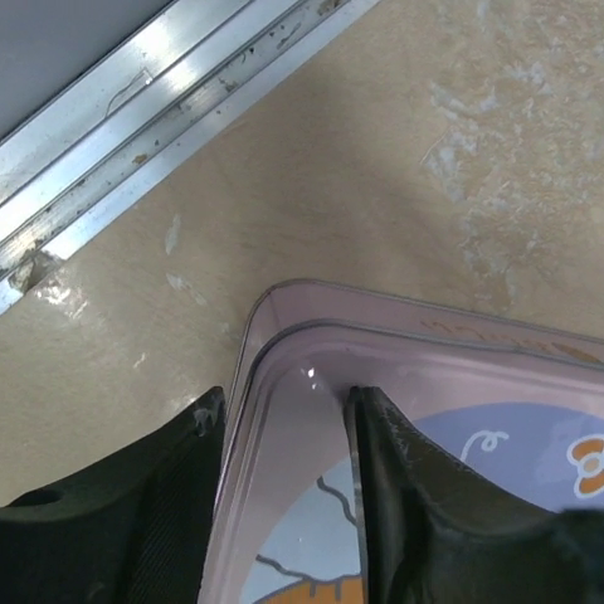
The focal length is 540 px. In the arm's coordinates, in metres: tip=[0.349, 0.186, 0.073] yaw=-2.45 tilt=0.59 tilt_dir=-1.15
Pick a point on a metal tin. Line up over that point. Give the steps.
Metal tin: at (548, 403)
Going straight down, the gripper lands at: (299, 397)
Offset right in the picture ≈ 0.076 m
Offset up in the picture ≈ -0.007 m
Picture right, in the arm's axes = (cos(yaw), sin(yaw)) = (cos(-2.45), sin(-2.45)) = (-0.770, -0.638)
Picture up, in the arm's axes = (-sin(yaw), cos(yaw)) = (0.638, -0.770)
Move = offset right × picture right + offset up × picture up = 0.076 × (-0.770, -0.638) + (-0.007) × (0.638, -0.770) = (-0.063, -0.043) m
Target = tip + move = (0.349, 0.186) + (-0.063, -0.043) = (0.286, 0.143) m
Length of the move = √((-0.063)² + (-0.043)²) = 0.076 m
Lined up before moving (within 0.02 m)? 0.076 ≥ 0.02, so no
